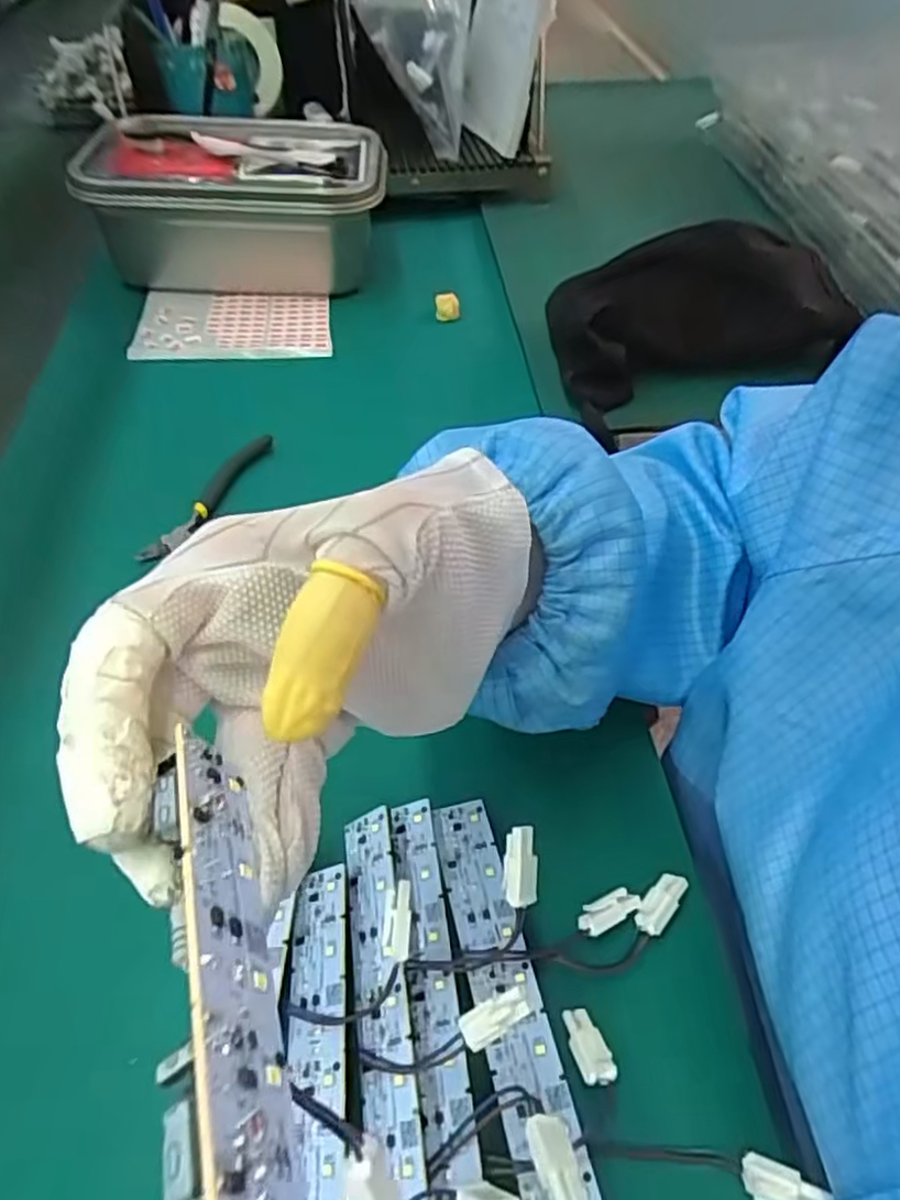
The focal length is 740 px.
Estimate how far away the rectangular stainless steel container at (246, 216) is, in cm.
62.5
